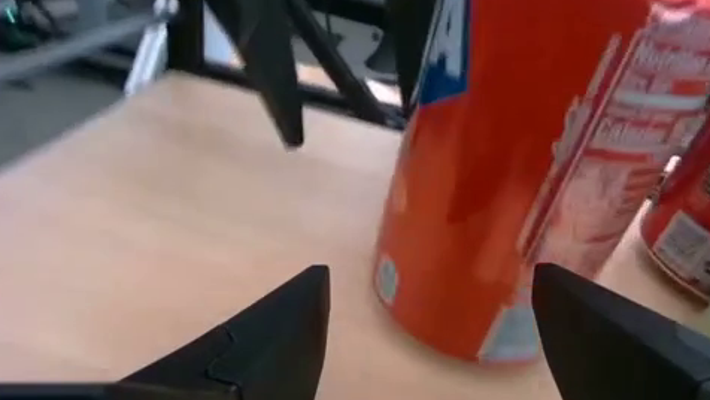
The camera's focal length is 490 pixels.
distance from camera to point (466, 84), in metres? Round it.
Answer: 0.10 metres
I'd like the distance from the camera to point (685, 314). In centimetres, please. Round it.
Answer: 18 centimetres
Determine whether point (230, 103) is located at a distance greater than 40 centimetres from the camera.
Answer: No
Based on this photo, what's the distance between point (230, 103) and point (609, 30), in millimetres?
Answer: 201 millimetres
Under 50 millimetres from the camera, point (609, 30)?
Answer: No
